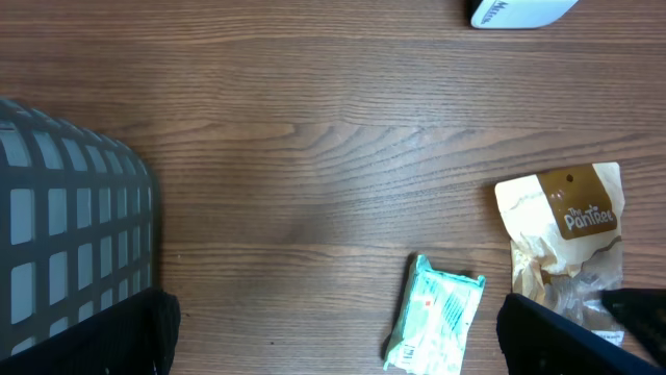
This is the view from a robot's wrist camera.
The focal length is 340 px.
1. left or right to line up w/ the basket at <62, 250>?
Left
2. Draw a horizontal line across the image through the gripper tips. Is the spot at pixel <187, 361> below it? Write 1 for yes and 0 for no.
1
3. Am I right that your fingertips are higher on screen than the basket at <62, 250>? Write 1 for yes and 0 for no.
0
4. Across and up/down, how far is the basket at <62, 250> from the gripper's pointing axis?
14.6cm left, 3.8cm down
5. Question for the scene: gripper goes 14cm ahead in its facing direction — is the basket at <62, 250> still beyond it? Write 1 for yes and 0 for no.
0
